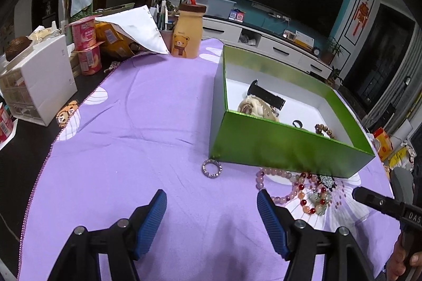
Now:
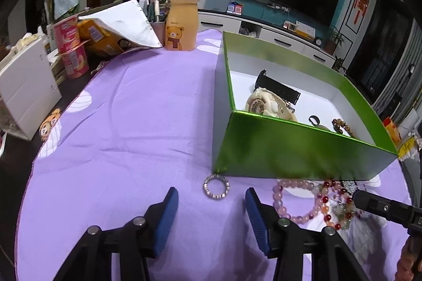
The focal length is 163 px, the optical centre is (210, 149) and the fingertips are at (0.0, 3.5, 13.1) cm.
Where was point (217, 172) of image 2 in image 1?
[212, 158]
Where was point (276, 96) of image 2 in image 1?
[264, 102]
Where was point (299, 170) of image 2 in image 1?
[280, 162]
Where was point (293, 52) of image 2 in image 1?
[285, 64]
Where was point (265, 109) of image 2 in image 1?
[253, 112]
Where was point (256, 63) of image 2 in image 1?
[250, 74]
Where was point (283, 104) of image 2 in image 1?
[269, 109]
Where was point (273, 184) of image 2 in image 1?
[256, 171]
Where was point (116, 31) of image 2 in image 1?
[129, 35]
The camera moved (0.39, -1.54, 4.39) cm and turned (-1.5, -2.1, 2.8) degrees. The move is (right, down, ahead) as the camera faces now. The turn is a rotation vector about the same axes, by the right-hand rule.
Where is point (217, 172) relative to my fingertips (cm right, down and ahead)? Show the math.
Match in image 1: (212, 158)
Lens distortion: small
Without the rotation = (212, 158) rotated by (1.5, 2.1, -2.8) degrees = (218, 153)
Disparity in y = 153 - 172 = -19 px
Pixels from centre = 153 - 149 = 4 px
Depth = (focal length * move down - pixels from centre * move ahead) / disparity = (163 * (-1.54) - 4 * 4.39) / (-19) = (-251.02 - 17.56) / (-19) = -268.58 / (-19) = 14.1 cm
Right of the camera = (x - centre x) * depth / focal length = (217 - 210) * 14.1 / 163 = 0.6 cm
Down from the camera = (y - centre y) * depth / focal length = (172 - 149) * 14.1 / 163 = 2.0 cm
From the fingertips = (right, down, depth) - fingertips = (0.6, 2.0, 14.1) - (0.0, 3.5, 13.1) = (0.6, -1.5, 1.0) cm
Is that point where the fingertips would close? maybe
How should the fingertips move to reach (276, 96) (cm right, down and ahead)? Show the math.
Match in image 1: (264, 102)
Lens distortion: too large to triangulate
Depth: about 19.3 cm
Right of the camera: about 8.6 cm
Down from the camera: about -6.9 cm
From the fingertips = (right, down, depth) - fingertips = (8.6, -6.9, 19.3) - (0.0, 3.5, 13.1) = (8.6, -10.4, 6.2) cm
Is that point where the fingertips would close? no
